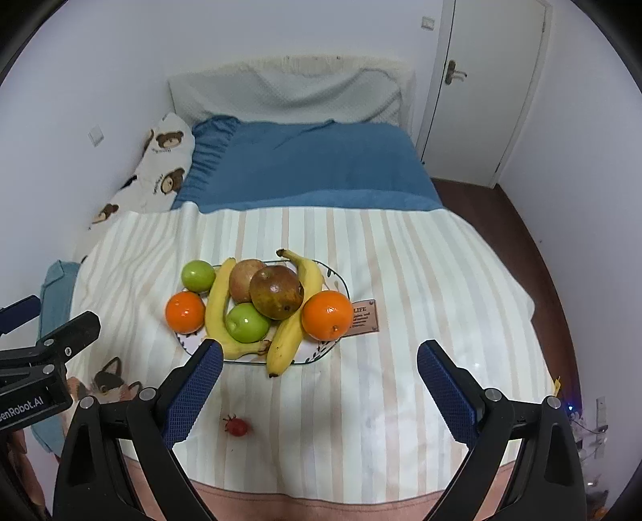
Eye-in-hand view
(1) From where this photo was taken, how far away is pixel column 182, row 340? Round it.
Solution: 32 cm or so.
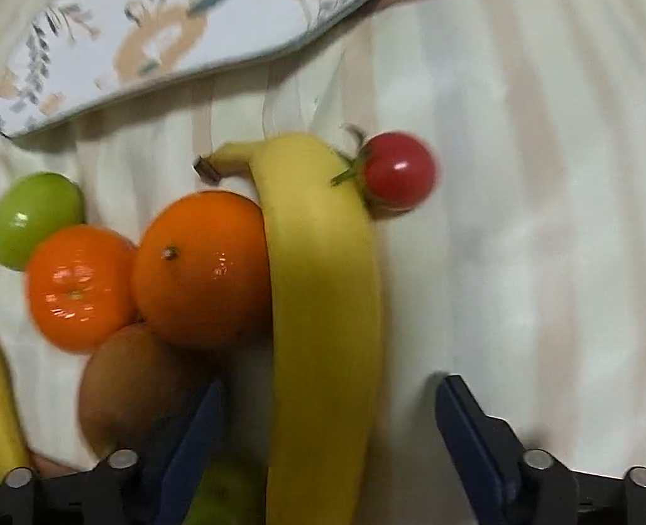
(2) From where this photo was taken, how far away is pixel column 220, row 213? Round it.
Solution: 13 cm or so.
